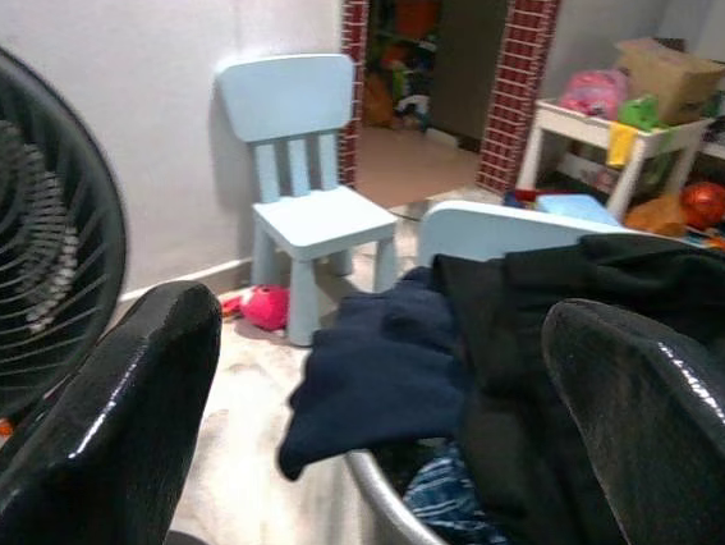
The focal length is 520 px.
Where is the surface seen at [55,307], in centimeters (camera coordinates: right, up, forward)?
(-20.8, -2.4, 34.6)

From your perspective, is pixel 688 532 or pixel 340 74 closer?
pixel 688 532

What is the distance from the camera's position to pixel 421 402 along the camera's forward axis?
35.5 centimetres

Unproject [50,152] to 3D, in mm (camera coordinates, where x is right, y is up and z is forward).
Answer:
(-193, 74, 317)

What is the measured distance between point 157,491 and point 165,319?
0.080ft

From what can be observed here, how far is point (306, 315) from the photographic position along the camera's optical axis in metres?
1.311

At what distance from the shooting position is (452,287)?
42.3 centimetres

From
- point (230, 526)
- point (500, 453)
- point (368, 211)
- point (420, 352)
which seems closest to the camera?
point (500, 453)

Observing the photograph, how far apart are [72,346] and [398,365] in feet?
0.752

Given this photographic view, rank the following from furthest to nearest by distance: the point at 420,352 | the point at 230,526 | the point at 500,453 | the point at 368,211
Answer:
the point at 368,211, the point at 230,526, the point at 420,352, the point at 500,453

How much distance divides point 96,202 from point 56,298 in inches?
2.82

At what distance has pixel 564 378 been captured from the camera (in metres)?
0.097

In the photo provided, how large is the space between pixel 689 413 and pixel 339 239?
1.198 metres

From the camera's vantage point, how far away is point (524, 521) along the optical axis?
0.902 ft

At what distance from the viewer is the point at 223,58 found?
48.50 inches

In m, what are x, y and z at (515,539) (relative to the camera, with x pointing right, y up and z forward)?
(0.083, -0.144, 0.277)

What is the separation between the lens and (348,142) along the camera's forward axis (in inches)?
60.95

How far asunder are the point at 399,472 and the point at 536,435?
0.316 feet

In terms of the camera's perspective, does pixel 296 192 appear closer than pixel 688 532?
No

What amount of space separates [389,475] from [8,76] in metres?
0.332

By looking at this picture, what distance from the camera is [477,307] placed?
0.385 m

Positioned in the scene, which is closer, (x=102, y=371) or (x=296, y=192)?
(x=102, y=371)

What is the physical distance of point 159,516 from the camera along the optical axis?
7.3 cm
